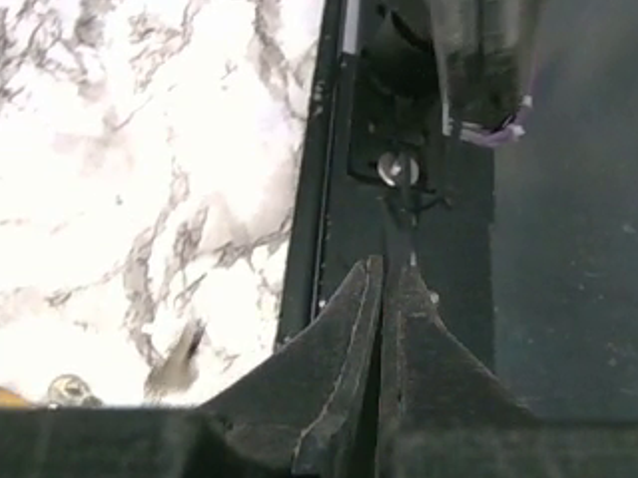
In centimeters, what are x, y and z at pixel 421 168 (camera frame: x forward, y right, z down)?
(56.3, 7.5, -5.2)

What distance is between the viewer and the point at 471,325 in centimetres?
52.4

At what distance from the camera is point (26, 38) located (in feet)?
1.707

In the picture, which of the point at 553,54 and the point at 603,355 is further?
the point at 553,54

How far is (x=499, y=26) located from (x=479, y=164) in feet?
1.607

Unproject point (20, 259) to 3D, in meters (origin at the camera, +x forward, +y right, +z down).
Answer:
(0.459, -0.164, 0.011)

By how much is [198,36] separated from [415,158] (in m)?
0.177

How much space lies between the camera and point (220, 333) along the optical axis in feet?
1.554

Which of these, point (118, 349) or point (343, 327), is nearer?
point (343, 327)

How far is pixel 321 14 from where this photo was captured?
0.606 metres

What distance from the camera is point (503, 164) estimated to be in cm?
59.4

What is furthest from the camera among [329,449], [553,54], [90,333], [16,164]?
[553,54]

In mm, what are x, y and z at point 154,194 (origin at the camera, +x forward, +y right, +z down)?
(500, -100, -29)

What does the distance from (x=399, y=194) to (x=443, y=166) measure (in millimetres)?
47

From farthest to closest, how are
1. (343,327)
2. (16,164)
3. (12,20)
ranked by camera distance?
(12,20), (16,164), (343,327)

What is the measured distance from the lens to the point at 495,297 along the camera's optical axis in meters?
0.540

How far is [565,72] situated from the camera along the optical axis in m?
0.662

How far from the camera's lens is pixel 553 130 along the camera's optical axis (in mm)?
627

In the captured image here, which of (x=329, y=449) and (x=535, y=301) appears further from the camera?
(x=535, y=301)

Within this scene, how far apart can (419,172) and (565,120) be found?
0.162 metres

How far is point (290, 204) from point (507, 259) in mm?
162

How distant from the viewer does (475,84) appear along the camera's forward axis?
109 millimetres

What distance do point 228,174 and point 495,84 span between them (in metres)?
0.421
